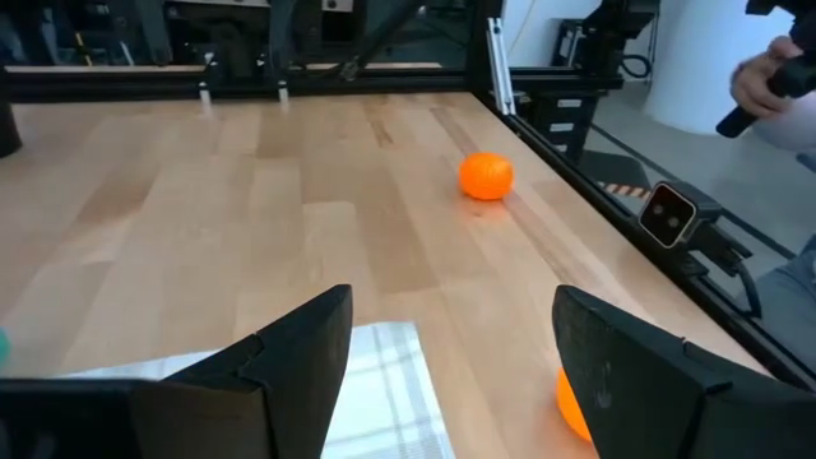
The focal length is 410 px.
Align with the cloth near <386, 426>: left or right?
left
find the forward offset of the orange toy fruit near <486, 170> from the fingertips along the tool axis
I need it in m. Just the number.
0.295
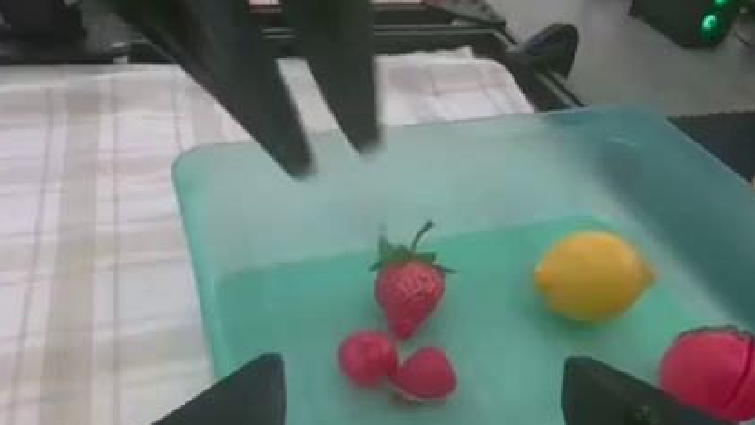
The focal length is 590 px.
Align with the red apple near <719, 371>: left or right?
right
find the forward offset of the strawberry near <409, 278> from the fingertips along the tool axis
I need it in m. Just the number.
0.155
